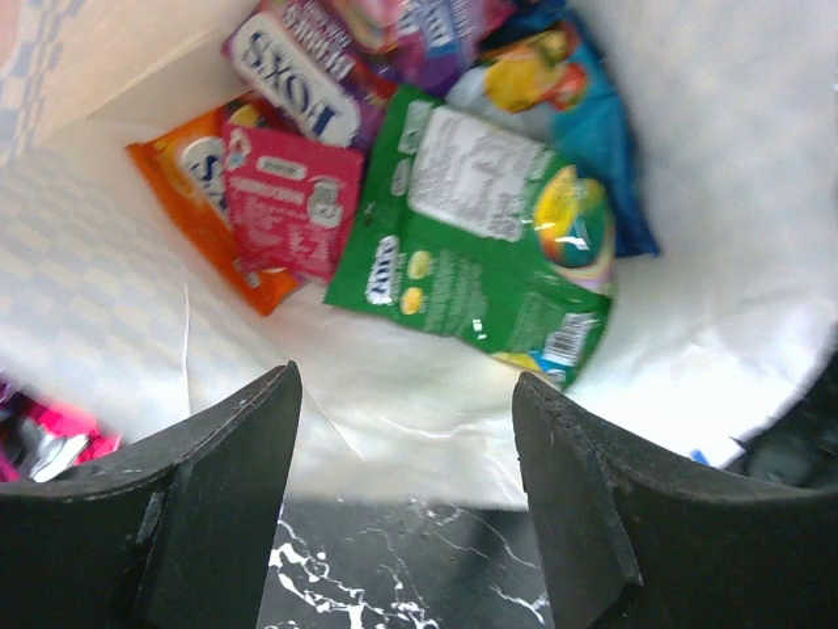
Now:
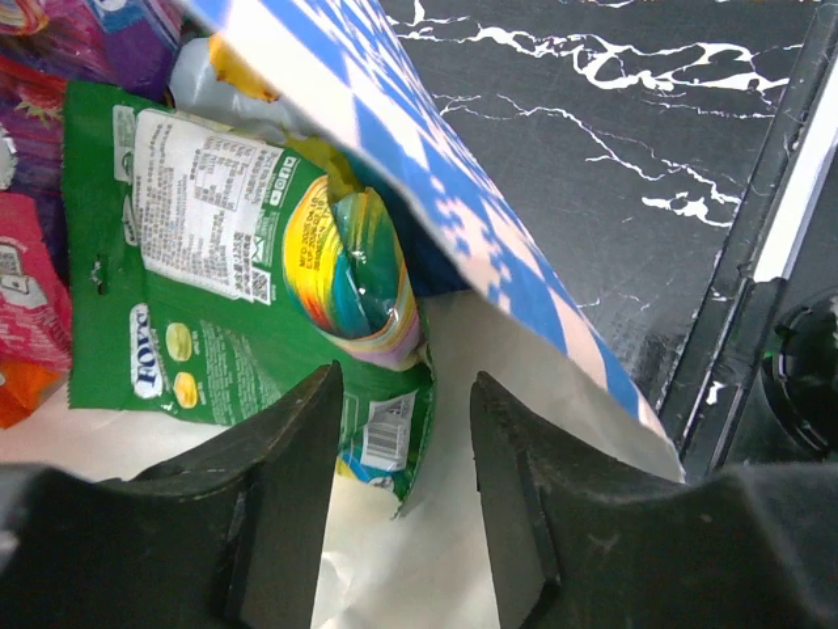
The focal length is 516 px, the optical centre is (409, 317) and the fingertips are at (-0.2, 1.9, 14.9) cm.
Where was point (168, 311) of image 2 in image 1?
[420, 242]
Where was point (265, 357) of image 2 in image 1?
[487, 280]
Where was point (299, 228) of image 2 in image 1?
[548, 195]
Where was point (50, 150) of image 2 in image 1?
[373, 126]
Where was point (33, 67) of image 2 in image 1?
[379, 74]
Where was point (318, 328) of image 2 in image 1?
[546, 260]
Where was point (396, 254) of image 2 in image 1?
[606, 223]
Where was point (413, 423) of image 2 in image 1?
[589, 335]
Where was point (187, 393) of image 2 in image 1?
[412, 303]
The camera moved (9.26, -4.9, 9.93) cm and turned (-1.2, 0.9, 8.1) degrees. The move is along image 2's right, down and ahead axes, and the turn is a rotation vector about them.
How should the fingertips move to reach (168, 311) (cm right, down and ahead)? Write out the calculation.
Match in image 1: (420, 242)
Lens distortion: small
With the camera's turn undone = (420, 242) rotated by (1.2, -0.9, -8.1) degrees = (400, 231)
Disparity in x = 400 - 168 = 232 px
Pixels from centre = 400 - 409 = -9 px
Depth = (focal length * move right - pixels from centre * move ahead) / disparity = (516 * 9.26 - (-9) * 9.93) / 232 = (4778.16 - (-89.37)) / 232 = 4867.53 / 232 = 21.0 cm
Right of the camera = (x - centre x) * depth / focal length = (168 - 409) * 21.0 / 516 = -9.8 cm
Down from the camera = (y - centre y) * depth / focal length = (311 - 317) * 21.0 / 516 = -0.2 cm
From the fingertips = (right, down, depth) - fingertips = (-9.8, -0.2, 21.0) - (-0.2, 1.9, 14.9) = (-9.6, -2.1, 6.1) cm
Between the fingers? no
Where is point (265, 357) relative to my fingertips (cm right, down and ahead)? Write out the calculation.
Match in image 1: (487, 280)
Lens distortion: small
With the camera's turn undone = (487, 280) rotated by (1.2, -0.9, -8.1) degrees = (472, 259)
Disparity in x = 472 - 265 = 207 px
Pixels from centre = 472 - 409 = 63 px
Depth = (focal length * move right - pixels from centre * move ahead) / disparity = (516 * 9.26 - 63 * 9.93) / 207 = (4778.16 - 625.59) / 207 = 4152.57 / 207 = 20.1 cm
Right of the camera = (x - centre x) * depth / focal length = (265 - 409) * 20.1 / 516 = -5.6 cm
Down from the camera = (y - centre y) * depth / focal length = (357 - 317) * 20.1 / 516 = 1.6 cm
From the fingertips = (right, down, depth) - fingertips = (-5.6, 1.6, 20.1) - (-0.2, 1.9, 14.9) = (-5.4, -0.3, 5.2) cm
Between the fingers? no
